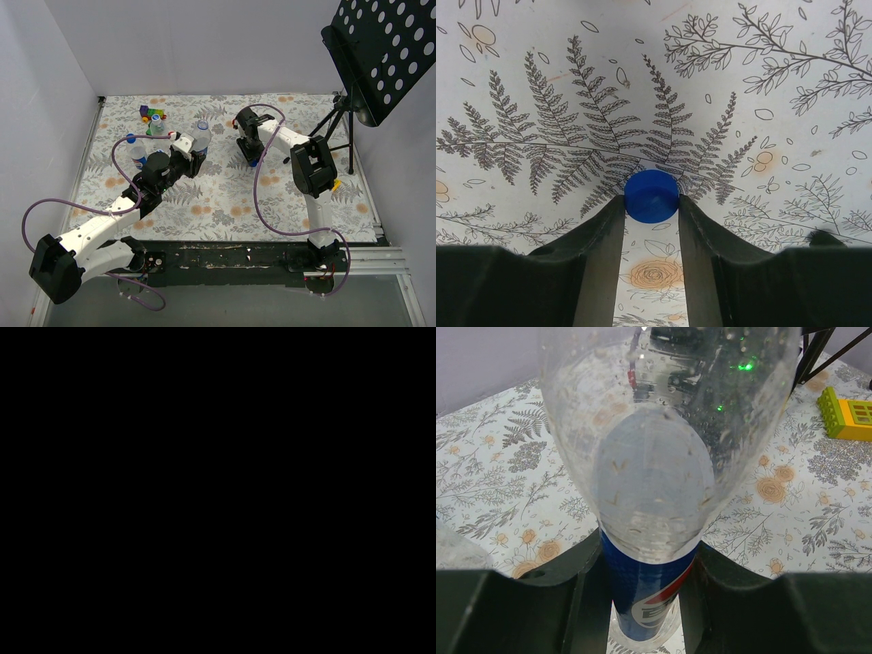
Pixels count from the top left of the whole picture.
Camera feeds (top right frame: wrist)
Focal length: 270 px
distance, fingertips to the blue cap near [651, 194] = 0.011 m
